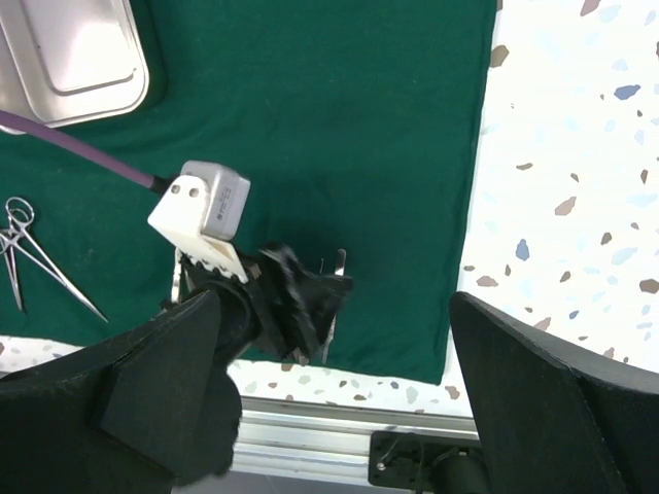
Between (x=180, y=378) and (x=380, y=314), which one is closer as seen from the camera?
(x=180, y=378)

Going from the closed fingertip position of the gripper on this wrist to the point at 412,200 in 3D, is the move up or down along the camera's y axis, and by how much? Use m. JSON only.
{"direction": "up", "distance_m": 0.067}

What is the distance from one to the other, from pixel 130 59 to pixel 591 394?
42.8cm

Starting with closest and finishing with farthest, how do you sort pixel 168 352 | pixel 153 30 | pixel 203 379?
pixel 168 352
pixel 203 379
pixel 153 30

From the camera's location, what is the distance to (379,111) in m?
0.35

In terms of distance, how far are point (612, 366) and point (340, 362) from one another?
0.37 m

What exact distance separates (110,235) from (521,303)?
0.42 meters

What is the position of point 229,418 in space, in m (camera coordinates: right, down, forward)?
(-0.054, 0.082, 0.200)

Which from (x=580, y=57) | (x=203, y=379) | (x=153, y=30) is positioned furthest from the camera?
(x=153, y=30)

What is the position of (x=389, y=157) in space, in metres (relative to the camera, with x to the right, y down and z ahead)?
(0.047, -0.086, 0.366)

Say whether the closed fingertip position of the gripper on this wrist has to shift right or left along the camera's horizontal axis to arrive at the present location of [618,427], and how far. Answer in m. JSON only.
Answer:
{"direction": "right", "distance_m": 0.044}

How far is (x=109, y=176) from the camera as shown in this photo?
15.67 inches

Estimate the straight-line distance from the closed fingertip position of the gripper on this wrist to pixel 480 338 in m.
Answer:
0.05

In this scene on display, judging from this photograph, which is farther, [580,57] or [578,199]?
[578,199]

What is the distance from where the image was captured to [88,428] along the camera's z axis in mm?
72

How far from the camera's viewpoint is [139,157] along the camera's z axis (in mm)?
390

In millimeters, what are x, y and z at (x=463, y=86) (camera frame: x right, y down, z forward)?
(107, -141, 342)

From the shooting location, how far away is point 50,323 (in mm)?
457

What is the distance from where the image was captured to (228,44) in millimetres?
353

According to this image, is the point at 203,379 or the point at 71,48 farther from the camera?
the point at 71,48

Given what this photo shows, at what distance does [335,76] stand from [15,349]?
1.585 ft

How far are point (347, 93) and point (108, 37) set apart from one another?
0.732ft

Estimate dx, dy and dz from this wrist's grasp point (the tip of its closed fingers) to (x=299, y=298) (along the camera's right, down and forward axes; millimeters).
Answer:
(-26, 14, 137)

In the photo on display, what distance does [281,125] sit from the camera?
0.37 m

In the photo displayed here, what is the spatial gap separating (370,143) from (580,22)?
193 millimetres

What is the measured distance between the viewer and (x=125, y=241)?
16.43 inches

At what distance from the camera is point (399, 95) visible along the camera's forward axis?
1.148 ft
